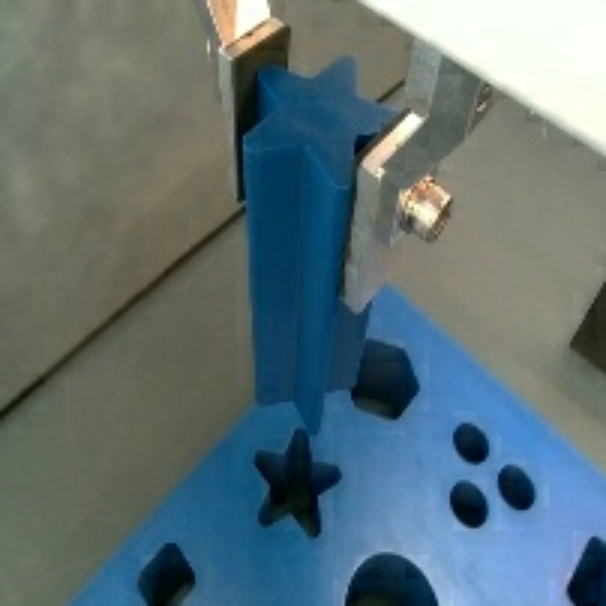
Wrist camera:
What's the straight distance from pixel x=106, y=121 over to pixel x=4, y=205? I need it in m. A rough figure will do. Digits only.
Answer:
0.09
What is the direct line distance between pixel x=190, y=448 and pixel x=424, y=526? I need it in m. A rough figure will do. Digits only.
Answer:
0.15
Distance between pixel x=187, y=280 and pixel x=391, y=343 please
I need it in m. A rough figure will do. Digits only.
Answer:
0.17
